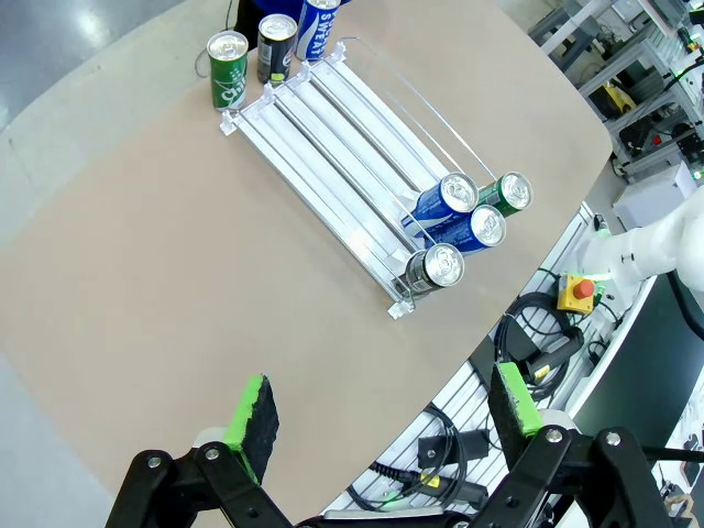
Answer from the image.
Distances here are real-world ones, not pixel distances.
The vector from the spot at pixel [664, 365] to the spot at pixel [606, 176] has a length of 1.555 m.
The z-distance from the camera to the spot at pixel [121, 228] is 0.487 m.
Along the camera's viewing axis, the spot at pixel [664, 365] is 0.798 m out.
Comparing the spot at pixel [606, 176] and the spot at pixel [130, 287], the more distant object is the spot at pixel [606, 176].
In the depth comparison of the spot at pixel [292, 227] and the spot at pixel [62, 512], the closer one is the spot at pixel [292, 227].
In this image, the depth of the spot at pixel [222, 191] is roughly 0.531 m.
